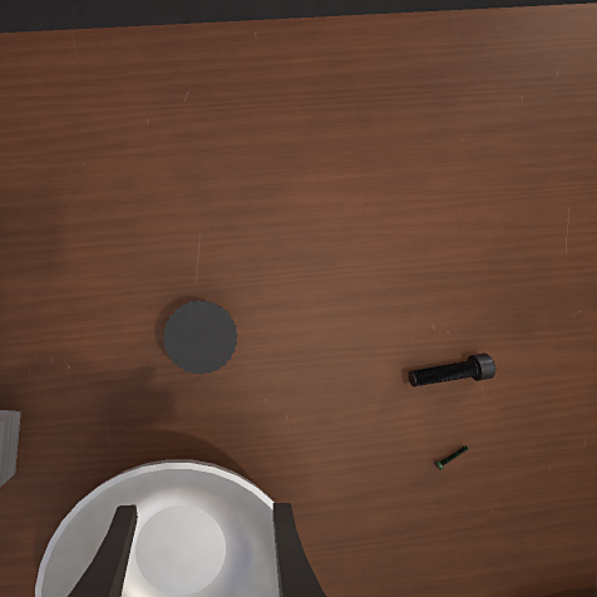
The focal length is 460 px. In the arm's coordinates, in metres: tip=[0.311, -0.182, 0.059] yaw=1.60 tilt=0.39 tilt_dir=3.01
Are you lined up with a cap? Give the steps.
Cap: at (200, 336)
Where the gripper would land: (207, 389)
Gap right in the image: about -0.004 m
Gap up in the image: about 0.033 m
Image right, in the arm's axes = (cos(yaw), sin(yaw)) = (cos(1.60), sin(1.60)) = (-0.029, 1.000)
Image up, in the arm's axes = (-sin(yaw), cos(yaw)) = (-1.000, -0.029)
Move = gap right * image right + gap up * image up = -0.004 * (-0.029, 1.000) + 0.033 * (-1.000, -0.029) = (-0.033, -0.005) m
Target = tip + move = (0.311, -0.182) + (-0.033, -0.005) = (0.278, -0.187) m
Distance to move = sqrt((-0.033)^2 + (-0.005)^2) = 0.033 m
Lined up (within 0.02 m)? 0.033 >= 0.02, so no
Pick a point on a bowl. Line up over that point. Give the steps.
Bowl: at (174, 537)
Where the gripper would land: (207, 389)
Gap right in the image: about -0.021 m
Gap up in the image: about -0.086 m
Image right, in the arm's axes = (cos(yaw), sin(yaw)) = (cos(1.60), sin(1.60)) = (-0.029, 1.000)
Image up, in the arm's axes = (-sin(yaw), cos(yaw)) = (-1.000, -0.029)
Move = gap right * image right + gap up * image up = -0.021 * (-0.029, 1.000) + (-0.086) * (-1.000, -0.029) = (0.087, -0.019) m
Target = tip + move = (0.311, -0.182) + (0.087, -0.019) = (0.398, -0.201) m
Distance to move = sqrt(0.087^2 + (-0.019)^2) = 0.089 m
Already lined up (within 0.02 m)? 0.089 >= 0.02, so no
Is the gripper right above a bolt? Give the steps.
Bolt: at (455, 371)
Where the gripper would land: (207, 389)
Gap right in the image: about 0.146 m
Gap up in the image: about 0.008 m
Image right, in the arm's axes = (cos(yaw), sin(yaw)) = (cos(1.60), sin(1.60)) = (-0.029, 1.000)
Image up, in the arm's axes = (-sin(yaw), cos(yaw)) = (-1.000, -0.029)
Move = gap right * image right + gap up * image up = 0.146 * (-0.029, 1.000) + 0.008 * (-1.000, -0.029) = (-0.012, 0.146) m
Target = tip + move = (0.311, -0.182) + (-0.012, 0.146) = (0.299, -0.036) m
Distance to move = sqrt((-0.012)^2 + 0.146^2) = 0.146 m
Lined up (within 0.02 m)? 0.146 >= 0.02, so no
